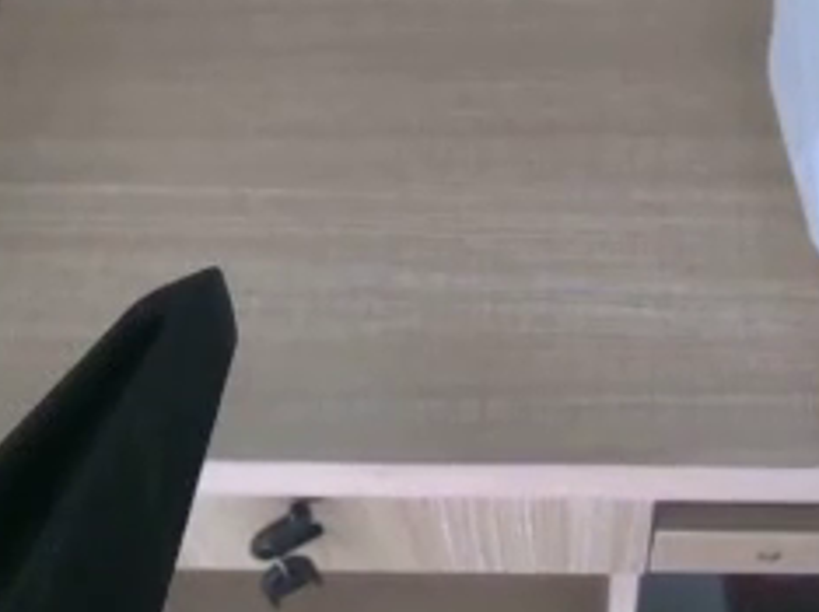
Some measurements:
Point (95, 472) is 29.3 centimetres above the table.
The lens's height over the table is 37.8 centimetres.
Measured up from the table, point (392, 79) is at 0.0 centimetres.
